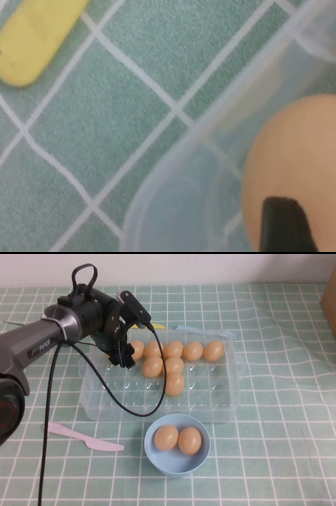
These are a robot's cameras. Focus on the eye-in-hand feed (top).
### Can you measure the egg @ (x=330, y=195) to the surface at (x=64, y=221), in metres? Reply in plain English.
The distance from the egg @ (x=330, y=195) to the surface at (x=64, y=221) is 0.113 m.

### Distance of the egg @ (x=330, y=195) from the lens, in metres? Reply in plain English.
From the viewpoint of this photo, the egg @ (x=330, y=195) is 0.125 m away.

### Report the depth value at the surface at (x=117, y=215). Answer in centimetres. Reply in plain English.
Seen from the camera, the surface at (x=117, y=215) lies at a depth of 19.6 cm.

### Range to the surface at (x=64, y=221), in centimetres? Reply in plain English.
The surface at (x=64, y=221) sits 20.6 cm from the camera.

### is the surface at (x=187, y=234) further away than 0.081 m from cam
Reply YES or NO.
YES

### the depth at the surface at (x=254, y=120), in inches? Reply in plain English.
The distance between the lens and the surface at (x=254, y=120) is 6.8 in.

